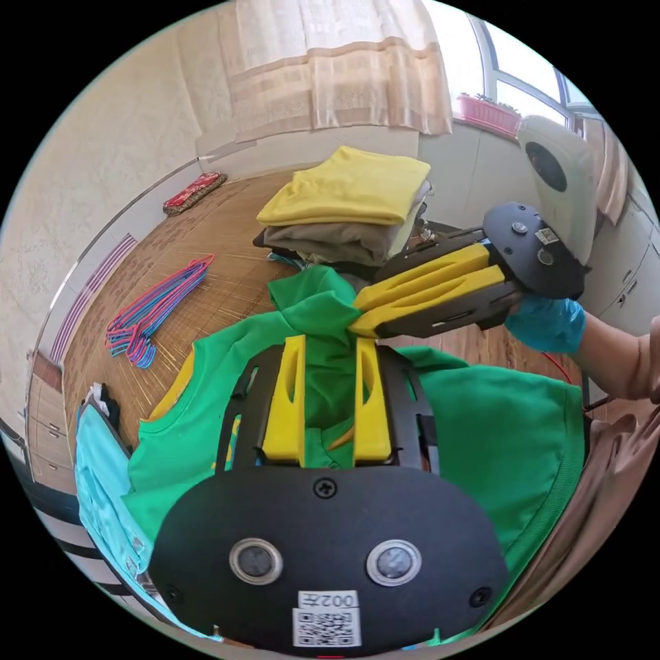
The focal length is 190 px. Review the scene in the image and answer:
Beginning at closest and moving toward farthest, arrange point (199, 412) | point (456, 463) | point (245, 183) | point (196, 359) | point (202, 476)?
point (456, 463) < point (202, 476) < point (199, 412) < point (196, 359) < point (245, 183)

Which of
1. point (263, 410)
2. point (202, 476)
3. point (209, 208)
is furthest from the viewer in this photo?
point (209, 208)

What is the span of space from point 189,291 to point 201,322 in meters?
0.144

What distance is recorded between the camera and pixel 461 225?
3.710 feet

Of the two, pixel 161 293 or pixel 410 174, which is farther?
pixel 161 293

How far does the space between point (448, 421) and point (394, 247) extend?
0.799 feet

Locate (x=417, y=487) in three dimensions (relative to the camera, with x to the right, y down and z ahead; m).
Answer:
(0.025, 0.045, 0.044)

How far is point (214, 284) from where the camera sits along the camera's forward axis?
452 mm

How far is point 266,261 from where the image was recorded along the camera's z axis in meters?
0.463

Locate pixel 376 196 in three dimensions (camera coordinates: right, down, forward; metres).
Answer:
(0.058, -0.188, 0.217)

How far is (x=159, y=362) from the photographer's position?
0.344 meters

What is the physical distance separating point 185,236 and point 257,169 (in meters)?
0.881

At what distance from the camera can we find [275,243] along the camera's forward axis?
30.6 centimetres

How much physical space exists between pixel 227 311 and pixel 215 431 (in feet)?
0.831

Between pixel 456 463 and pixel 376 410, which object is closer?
pixel 376 410

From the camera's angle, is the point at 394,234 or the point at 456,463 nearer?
the point at 456,463

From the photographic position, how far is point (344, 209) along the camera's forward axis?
218 mm

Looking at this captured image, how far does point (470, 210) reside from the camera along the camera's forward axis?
39.43 inches

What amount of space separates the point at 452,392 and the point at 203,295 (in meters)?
0.566

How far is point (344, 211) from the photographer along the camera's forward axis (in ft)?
0.714

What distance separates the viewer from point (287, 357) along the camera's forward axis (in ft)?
0.329

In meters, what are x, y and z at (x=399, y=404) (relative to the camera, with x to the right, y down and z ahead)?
(0.028, 0.029, 0.077)

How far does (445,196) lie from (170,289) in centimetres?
160.5
